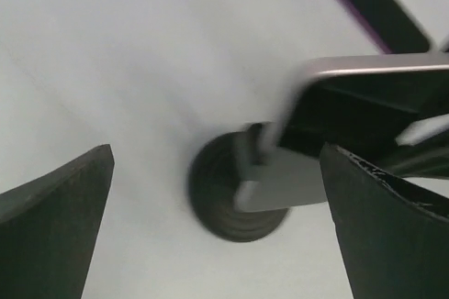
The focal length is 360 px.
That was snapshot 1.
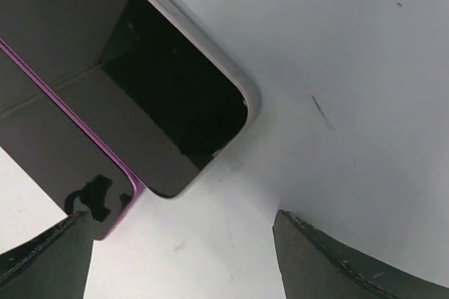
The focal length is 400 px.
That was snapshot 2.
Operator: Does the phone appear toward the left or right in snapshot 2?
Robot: Left.
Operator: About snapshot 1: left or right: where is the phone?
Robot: Right.
